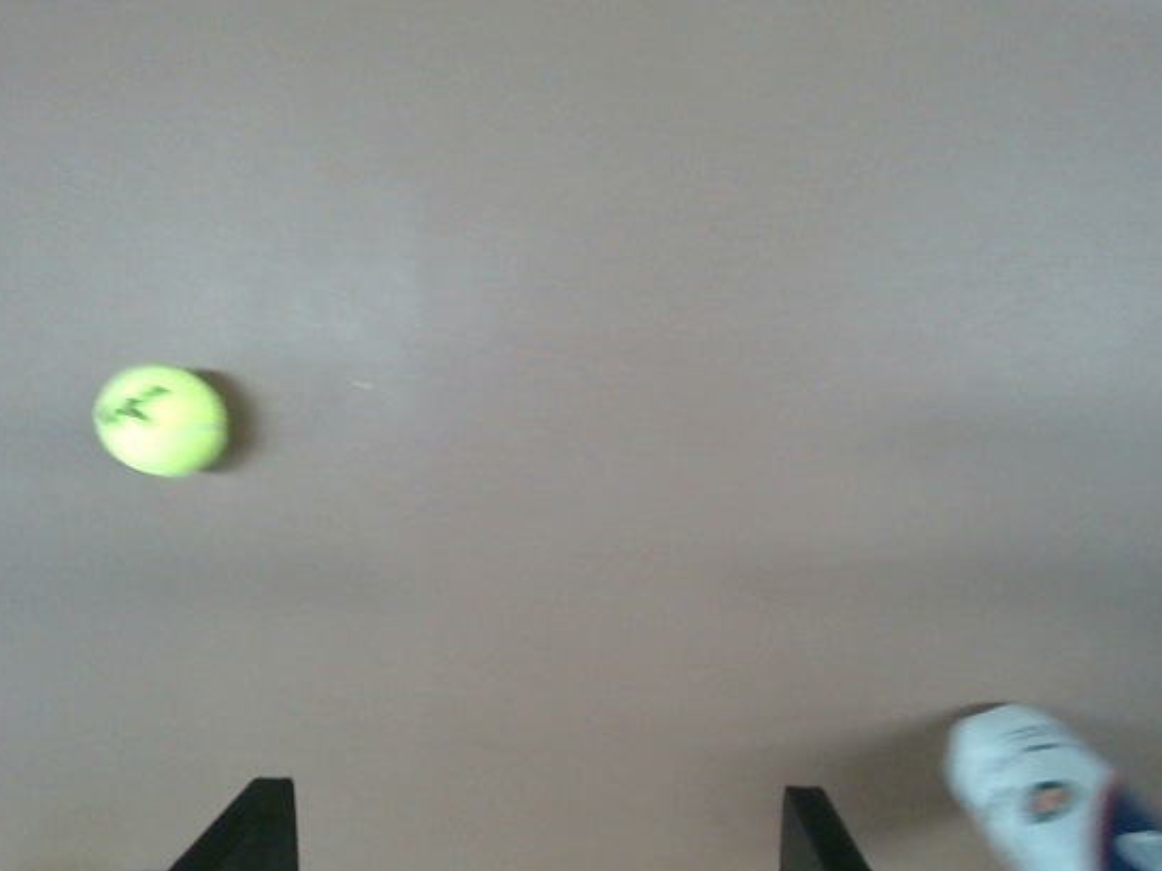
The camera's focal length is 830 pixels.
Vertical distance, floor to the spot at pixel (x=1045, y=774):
9 centimetres
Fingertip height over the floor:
38 centimetres
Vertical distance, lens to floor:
53 centimetres
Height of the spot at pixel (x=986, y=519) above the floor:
0 centimetres
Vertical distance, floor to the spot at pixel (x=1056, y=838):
13 centimetres
